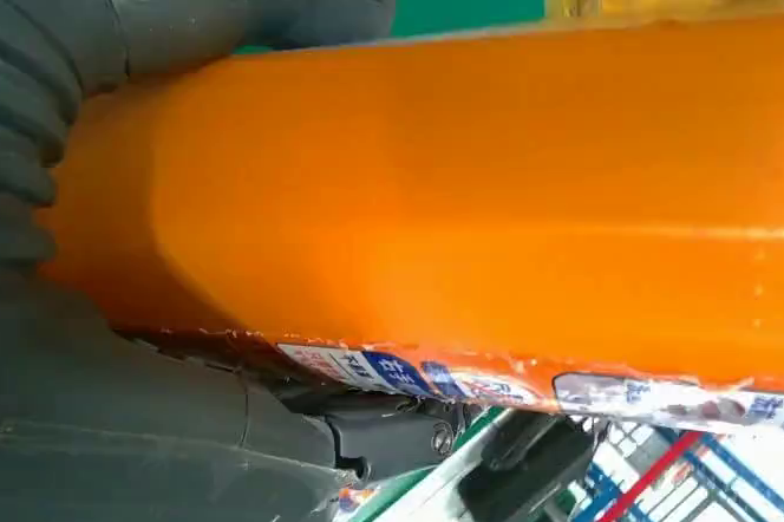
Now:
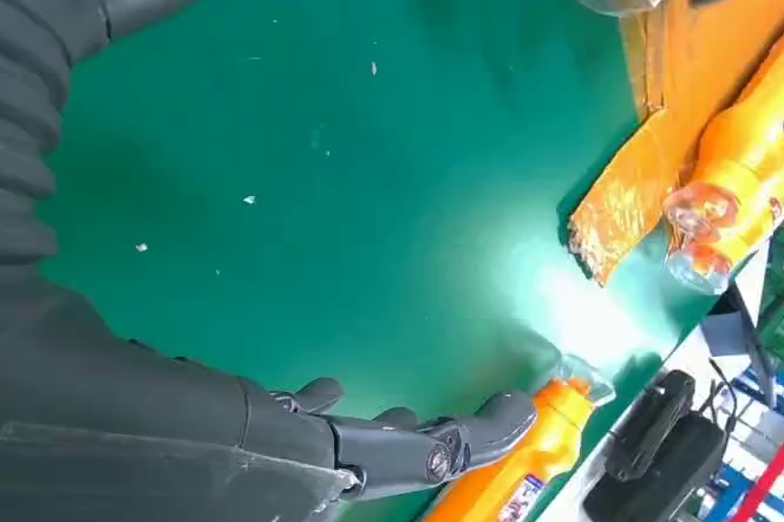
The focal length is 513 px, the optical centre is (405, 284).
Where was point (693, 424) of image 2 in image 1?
[566, 430]
